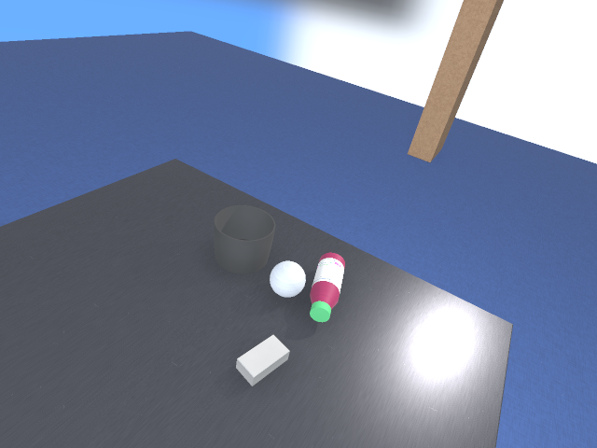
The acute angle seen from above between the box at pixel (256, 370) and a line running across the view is 45 deg.
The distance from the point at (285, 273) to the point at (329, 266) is 0.082 meters.
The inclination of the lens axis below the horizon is 35 deg.
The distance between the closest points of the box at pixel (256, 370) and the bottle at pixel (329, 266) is 0.068 meters.
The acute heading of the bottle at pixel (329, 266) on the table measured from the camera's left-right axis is 77 deg.
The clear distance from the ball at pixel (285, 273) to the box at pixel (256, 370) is 0.076 meters.
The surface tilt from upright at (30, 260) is 90 deg.
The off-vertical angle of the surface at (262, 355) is 90 deg.
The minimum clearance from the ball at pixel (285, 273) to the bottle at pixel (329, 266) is 0.012 meters.
